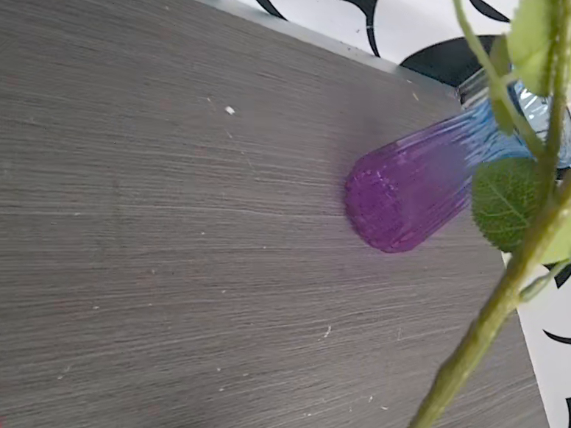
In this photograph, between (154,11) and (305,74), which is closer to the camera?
(154,11)

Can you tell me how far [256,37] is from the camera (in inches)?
21.63

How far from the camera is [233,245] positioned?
44.1cm

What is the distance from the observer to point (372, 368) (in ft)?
1.530

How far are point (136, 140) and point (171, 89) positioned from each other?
0.062 meters

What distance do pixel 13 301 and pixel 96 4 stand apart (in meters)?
0.237

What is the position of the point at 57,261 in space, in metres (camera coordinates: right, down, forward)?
(-0.141, 0.031, 0.370)

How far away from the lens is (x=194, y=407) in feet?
1.231

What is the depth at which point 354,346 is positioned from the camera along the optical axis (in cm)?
46.5

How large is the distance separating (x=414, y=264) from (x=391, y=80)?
0.801 feet

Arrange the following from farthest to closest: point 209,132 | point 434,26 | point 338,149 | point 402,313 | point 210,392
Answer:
point 434,26 → point 338,149 → point 402,313 → point 209,132 → point 210,392

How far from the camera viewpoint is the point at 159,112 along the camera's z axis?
454 mm

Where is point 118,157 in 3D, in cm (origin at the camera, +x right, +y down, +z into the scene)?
(-11.7, -3.9, 42.0)

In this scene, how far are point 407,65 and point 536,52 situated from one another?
0.634 metres

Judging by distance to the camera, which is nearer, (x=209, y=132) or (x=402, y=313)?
(x=209, y=132)

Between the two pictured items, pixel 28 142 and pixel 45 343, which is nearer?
pixel 45 343

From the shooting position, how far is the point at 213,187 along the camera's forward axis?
45.3 centimetres

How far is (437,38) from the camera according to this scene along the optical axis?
67.1 cm

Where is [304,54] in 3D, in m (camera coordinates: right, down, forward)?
(0.029, -0.167, 0.580)

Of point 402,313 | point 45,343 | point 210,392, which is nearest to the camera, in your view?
point 45,343

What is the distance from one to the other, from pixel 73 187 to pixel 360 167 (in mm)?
250

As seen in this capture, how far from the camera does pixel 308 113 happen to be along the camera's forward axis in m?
0.550

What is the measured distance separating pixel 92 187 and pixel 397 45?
0.447 m
